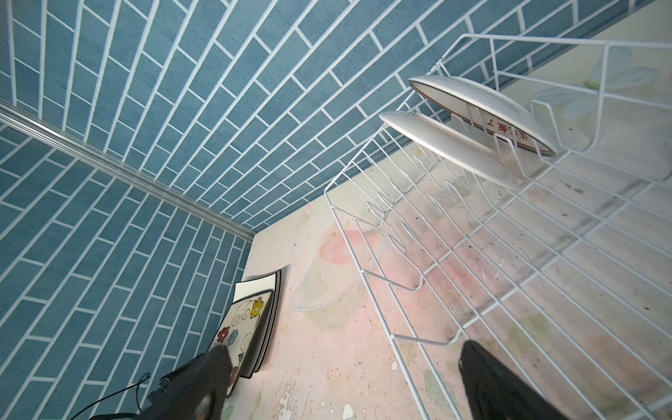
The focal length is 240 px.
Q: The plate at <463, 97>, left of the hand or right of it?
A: right
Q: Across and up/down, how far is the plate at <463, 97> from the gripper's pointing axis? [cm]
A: right: 12.4 centimetres, then up: 8.4 centimetres
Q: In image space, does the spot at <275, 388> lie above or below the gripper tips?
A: below
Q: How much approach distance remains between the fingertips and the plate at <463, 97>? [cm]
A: 20.0 centimetres
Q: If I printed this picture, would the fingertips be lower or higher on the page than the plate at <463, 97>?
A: lower
